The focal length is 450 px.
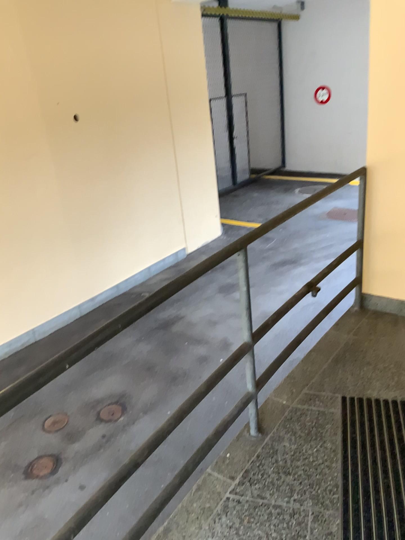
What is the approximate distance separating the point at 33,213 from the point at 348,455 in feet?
12.6

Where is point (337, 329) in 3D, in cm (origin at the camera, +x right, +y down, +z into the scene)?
(85, 41, 282)

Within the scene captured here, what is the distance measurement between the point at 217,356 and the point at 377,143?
2.39 m

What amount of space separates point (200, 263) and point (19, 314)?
3.71m

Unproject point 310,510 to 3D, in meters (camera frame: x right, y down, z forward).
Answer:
(0.40, 0.90, 1.65)

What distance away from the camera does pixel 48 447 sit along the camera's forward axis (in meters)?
3.35

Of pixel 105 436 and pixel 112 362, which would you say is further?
pixel 112 362

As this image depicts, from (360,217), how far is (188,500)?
1.96 meters

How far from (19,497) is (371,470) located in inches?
89.6

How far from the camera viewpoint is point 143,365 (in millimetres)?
4152

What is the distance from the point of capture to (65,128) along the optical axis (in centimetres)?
475

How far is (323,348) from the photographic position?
2600 mm

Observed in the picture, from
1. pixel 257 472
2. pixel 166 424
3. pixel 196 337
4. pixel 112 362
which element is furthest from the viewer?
pixel 196 337

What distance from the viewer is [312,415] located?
2.08 m

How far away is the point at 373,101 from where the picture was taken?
258cm

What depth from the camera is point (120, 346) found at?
14.5ft

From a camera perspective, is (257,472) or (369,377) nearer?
(257,472)

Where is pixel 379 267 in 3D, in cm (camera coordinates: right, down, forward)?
(114, 2, 287)

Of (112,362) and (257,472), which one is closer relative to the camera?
(257,472)

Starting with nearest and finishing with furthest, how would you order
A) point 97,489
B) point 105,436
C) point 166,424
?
1. point 166,424
2. point 97,489
3. point 105,436

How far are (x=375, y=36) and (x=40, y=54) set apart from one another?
10.7ft

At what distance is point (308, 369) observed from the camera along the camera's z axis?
242cm

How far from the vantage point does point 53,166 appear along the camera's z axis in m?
4.72
